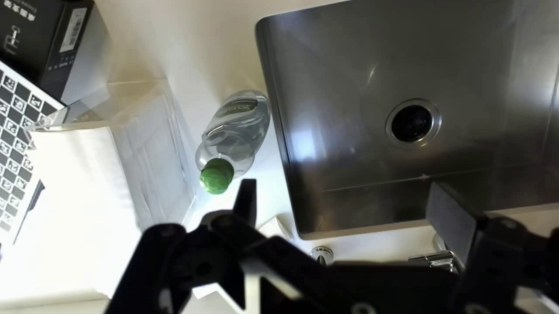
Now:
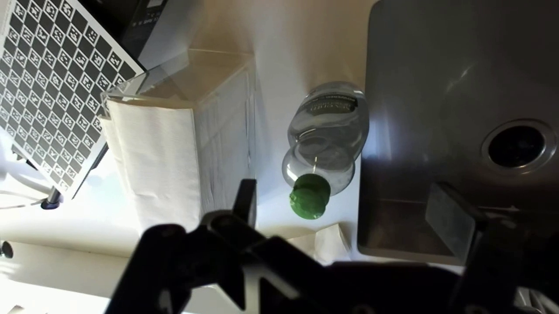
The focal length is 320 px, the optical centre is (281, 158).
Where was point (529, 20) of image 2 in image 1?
[388, 21]
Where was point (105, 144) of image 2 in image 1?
[38, 182]
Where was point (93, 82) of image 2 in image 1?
[18, 125]
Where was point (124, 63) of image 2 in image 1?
[44, 102]
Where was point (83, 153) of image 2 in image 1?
[17, 195]
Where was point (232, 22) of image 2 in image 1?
[142, 55]
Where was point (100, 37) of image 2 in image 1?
[18, 84]
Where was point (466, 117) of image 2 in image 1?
[366, 106]
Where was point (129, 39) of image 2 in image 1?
[47, 81]
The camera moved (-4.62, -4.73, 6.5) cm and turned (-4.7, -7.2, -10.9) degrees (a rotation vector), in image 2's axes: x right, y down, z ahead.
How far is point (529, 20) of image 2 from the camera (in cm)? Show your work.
Match in image 1: (388, 21)
Lens distortion: small
With the camera's turn undone = (388, 21) rotated by (4.7, 7.2, 10.9) degrees = (470, 9)
Shift in x = 470 - 529 = -59 px
Pixels from centre = 470 - 281 = 189 px
Depth = (focal length × move right - pixels from centre × move ahead) / shift = (320 × (-4.62) - 189 × 6.5) / (-59) = (-1478.4 - 1228.5) / (-59) = -2706.9 / (-59) = 45.9 cm
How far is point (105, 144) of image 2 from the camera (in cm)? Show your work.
Match in image 1: (38, 182)
Lens distortion: small
With the camera's turn undone = (38, 182) rotated by (4.7, 7.2, 10.9) degrees = (98, 116)
Shift in y = 116 - 144 = -28 px
Pixels from centre = 116 - 158 = -42 px
Depth = (focal length × move down - pixels from centre × move ahead) / shift = (320 × (-4.73) - (-42) × 6.5) / (-28) = (-1513.6 - (-273)) / (-28) = -1240.6 / (-28) = 44.3 cm
